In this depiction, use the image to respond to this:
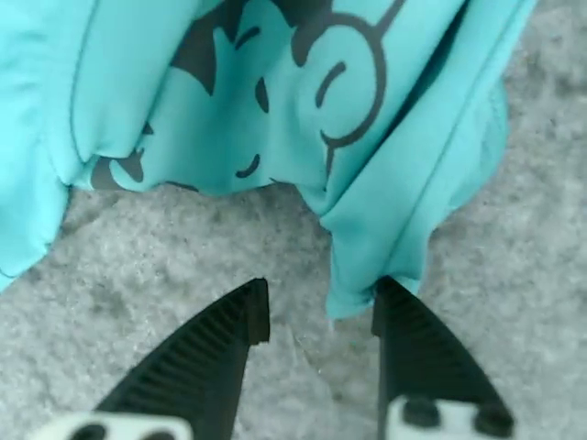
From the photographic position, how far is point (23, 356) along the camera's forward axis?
18.7 cm

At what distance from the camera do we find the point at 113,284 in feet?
0.57

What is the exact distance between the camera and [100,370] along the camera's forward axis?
0.19 meters

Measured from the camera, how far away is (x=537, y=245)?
16.3cm

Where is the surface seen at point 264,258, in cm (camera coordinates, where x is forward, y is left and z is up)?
(16.6, 0.8, -1.7)

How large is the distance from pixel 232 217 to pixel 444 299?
92mm

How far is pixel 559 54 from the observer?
143 mm

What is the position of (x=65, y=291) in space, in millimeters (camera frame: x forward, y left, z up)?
(176, 92, -31)

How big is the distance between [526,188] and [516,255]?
0.088 ft

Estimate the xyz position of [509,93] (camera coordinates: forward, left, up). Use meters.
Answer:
(0.148, -0.079, 0.043)

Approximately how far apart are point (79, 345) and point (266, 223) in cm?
10.0

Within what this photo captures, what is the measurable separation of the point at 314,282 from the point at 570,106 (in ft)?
0.37

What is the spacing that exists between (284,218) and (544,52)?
0.11m

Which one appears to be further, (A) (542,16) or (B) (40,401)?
(B) (40,401)

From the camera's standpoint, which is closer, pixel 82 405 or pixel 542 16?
pixel 542 16

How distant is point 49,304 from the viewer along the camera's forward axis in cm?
17.8

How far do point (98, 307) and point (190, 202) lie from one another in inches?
2.49

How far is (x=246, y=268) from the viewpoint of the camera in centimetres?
16.8

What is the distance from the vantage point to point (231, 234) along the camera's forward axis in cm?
16.4

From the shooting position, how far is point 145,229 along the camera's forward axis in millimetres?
165
